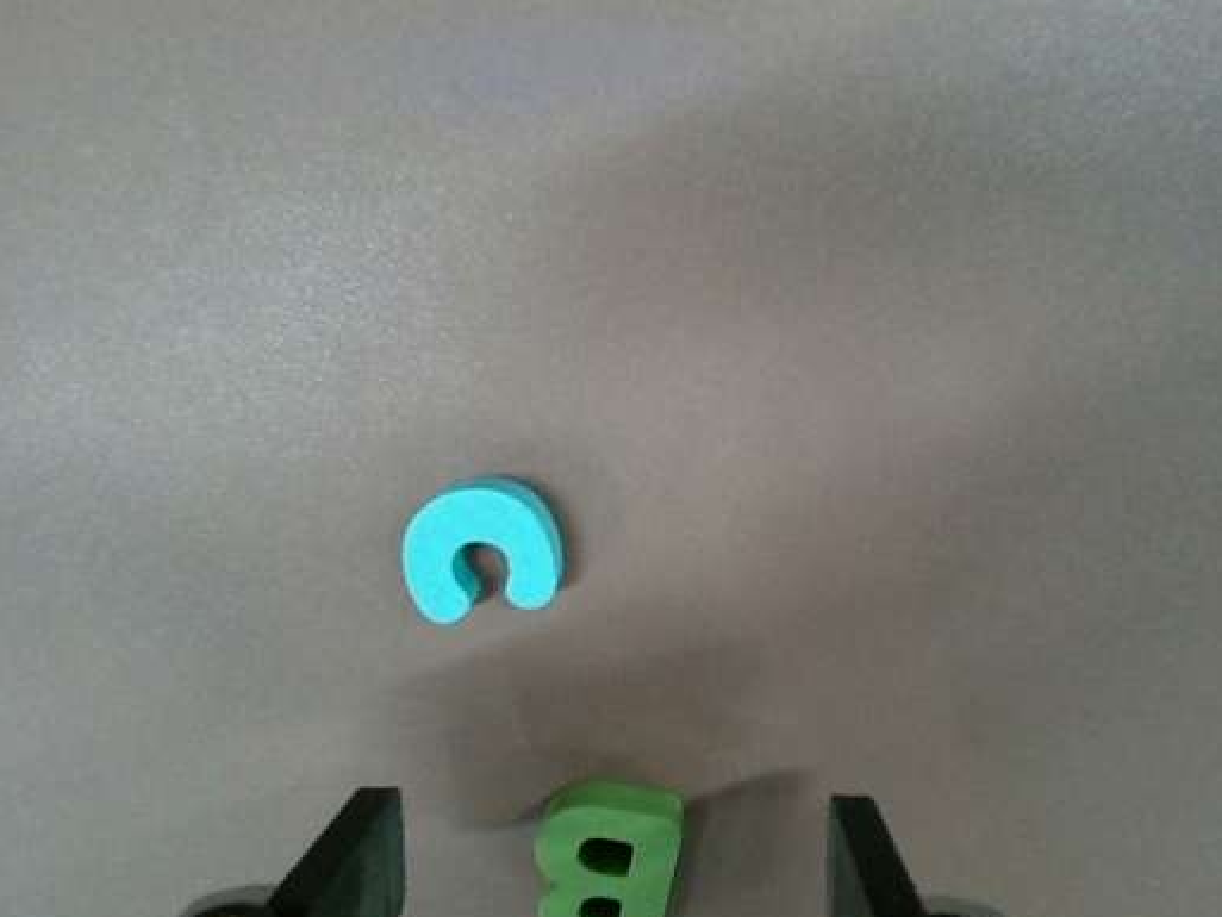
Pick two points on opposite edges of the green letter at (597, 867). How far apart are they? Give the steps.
Real span ≈ 2.4 cm
Edges: (536, 856), (670, 881)
Span in pixels = sqrt((670 - 536)^2 + (881 - 856)^2) = 136 px
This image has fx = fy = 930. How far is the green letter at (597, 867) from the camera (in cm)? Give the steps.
Distance from the camera = focal length * real span / span in pixels = 930 * 2.4 / 136 = 16.4 cm
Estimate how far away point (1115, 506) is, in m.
0.151
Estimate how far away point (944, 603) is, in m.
0.156
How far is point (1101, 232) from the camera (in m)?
0.140
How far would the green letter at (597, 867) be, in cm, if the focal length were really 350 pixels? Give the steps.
Distance from the camera = focal length * real span / span in pixels = 350 * 2.4 / 136 = 6.2 cm
